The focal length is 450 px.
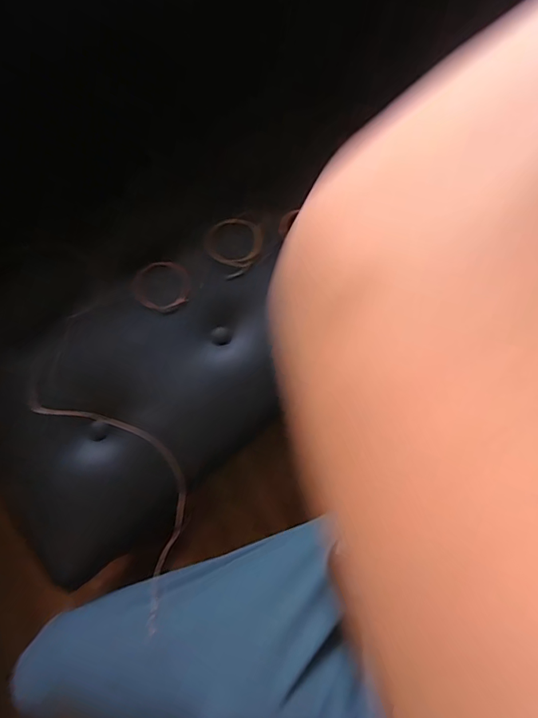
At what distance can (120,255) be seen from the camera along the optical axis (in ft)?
1.761

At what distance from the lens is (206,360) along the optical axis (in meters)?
0.492

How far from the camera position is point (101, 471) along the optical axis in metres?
0.475

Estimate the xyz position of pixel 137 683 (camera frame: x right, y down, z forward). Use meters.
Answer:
(-0.111, 0.272, 0.377)

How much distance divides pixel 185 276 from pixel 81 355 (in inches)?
5.49

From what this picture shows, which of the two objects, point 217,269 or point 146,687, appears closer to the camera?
point 146,687

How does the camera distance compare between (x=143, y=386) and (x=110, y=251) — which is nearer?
(x=143, y=386)

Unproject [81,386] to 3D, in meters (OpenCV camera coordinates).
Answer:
(-0.194, 0.028, 0.464)

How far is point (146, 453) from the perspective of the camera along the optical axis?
0.489 metres

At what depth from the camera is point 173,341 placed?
0.487m

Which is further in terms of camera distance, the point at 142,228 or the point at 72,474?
the point at 142,228

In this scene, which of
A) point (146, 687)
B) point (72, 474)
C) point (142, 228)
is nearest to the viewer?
point (146, 687)

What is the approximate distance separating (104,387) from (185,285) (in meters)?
0.140

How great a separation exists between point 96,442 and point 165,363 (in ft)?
0.359

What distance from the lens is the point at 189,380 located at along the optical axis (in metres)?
0.488

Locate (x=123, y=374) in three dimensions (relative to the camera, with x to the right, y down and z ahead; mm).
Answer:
(-153, 17, 475)

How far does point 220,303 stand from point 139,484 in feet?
0.707

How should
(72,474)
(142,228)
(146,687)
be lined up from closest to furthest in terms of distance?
(146,687), (72,474), (142,228)

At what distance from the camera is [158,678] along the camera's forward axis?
1.257 ft

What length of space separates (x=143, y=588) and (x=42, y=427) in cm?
19.4

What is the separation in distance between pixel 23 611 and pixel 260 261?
1022 mm

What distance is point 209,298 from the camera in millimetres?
498

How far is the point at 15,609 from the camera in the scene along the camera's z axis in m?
1.019
